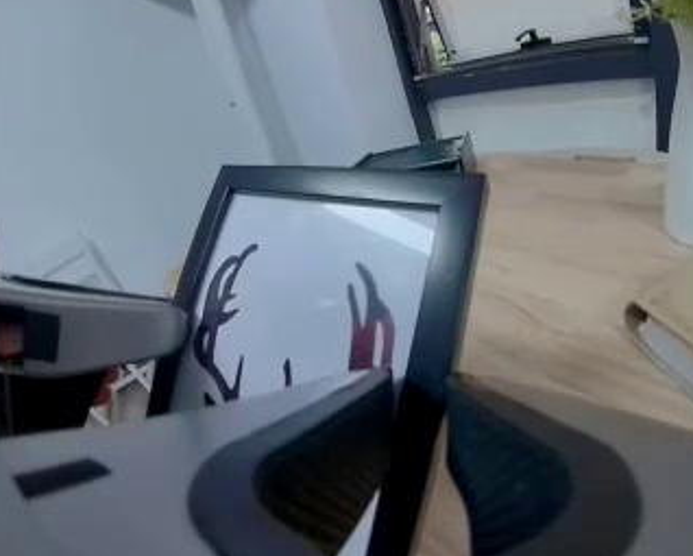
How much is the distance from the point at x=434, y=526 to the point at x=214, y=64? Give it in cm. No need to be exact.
195 cm
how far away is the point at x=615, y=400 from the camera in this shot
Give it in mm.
184 mm
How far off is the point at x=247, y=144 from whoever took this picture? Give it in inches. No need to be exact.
67 in
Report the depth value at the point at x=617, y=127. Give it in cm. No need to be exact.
64 cm
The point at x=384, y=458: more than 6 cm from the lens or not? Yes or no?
Yes
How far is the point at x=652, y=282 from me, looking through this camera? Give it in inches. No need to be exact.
9 in
